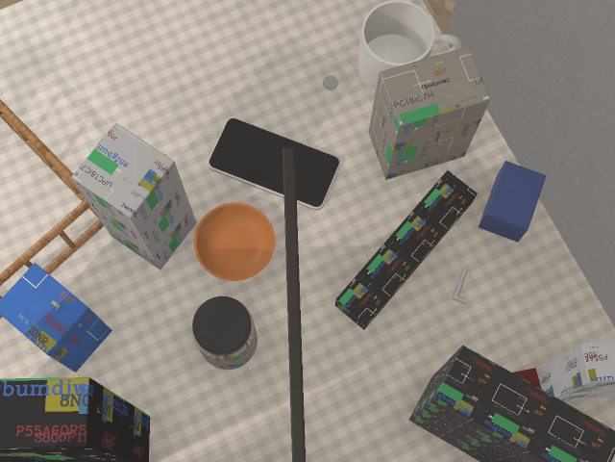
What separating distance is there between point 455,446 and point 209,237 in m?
0.365

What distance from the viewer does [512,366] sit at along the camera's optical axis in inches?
41.34

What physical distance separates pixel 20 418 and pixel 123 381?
0.320m

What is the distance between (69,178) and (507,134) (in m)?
1.070

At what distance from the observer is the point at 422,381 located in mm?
1044

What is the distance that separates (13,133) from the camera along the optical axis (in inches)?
44.39

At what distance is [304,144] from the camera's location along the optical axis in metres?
1.117

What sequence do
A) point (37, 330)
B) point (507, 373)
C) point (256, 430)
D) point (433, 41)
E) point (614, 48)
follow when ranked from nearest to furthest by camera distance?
1. point (507, 373)
2. point (37, 330)
3. point (256, 430)
4. point (433, 41)
5. point (614, 48)

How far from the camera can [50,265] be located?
1.069 meters

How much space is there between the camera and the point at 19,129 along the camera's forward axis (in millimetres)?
1041

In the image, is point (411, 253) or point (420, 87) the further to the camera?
point (411, 253)

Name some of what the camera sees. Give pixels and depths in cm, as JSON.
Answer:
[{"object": "bowl", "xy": [234, 242], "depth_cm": 108.6}]

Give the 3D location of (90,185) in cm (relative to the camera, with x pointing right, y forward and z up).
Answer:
(-20.9, 89.5, 4.4)

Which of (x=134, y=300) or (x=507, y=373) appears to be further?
(x=134, y=300)

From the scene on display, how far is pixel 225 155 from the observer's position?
111.2cm

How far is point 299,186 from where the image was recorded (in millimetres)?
1102

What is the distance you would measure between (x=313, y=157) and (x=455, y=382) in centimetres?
37.9

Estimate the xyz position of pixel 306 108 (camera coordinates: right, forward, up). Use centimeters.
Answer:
(-0.2, 114.0, 15.1)
